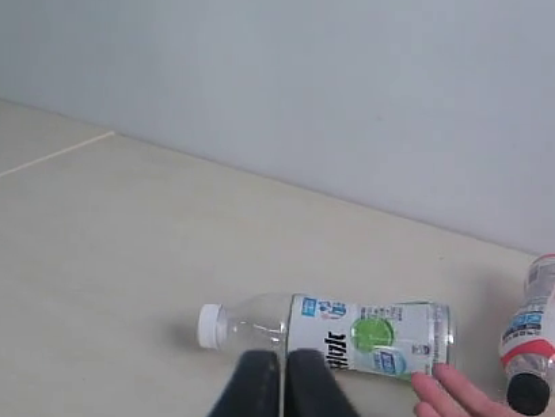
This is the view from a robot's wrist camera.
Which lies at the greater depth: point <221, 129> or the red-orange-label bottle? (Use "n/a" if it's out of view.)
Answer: Point <221, 129>
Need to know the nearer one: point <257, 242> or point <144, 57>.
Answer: Point <257, 242>
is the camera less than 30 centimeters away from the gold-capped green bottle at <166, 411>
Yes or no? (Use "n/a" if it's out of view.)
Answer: n/a
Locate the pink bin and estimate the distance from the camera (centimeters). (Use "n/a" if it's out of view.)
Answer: n/a
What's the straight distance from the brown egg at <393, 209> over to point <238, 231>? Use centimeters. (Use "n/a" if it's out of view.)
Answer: n/a
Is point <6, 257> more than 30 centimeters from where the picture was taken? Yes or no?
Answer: Yes
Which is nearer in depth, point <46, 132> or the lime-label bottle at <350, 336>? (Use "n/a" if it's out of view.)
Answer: The lime-label bottle at <350, 336>
